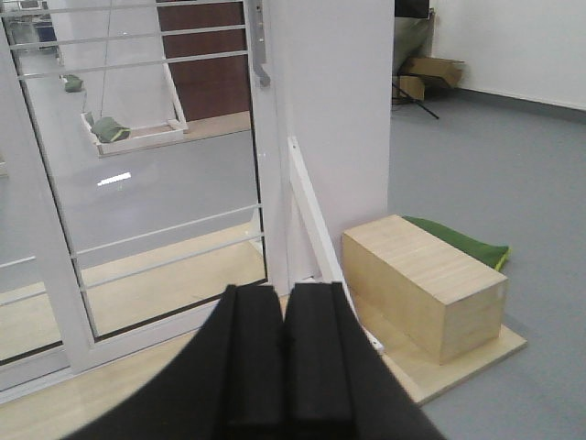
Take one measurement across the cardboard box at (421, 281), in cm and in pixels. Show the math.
Physical span ~ 31.0 cm
Edges: (396, 327), (444, 242)
Span in pixels = sqrt((444 - 396)**2 + (327 - 242)**2) = 98 px
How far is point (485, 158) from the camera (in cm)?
277.7
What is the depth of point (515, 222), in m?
2.04
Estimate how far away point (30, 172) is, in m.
1.10
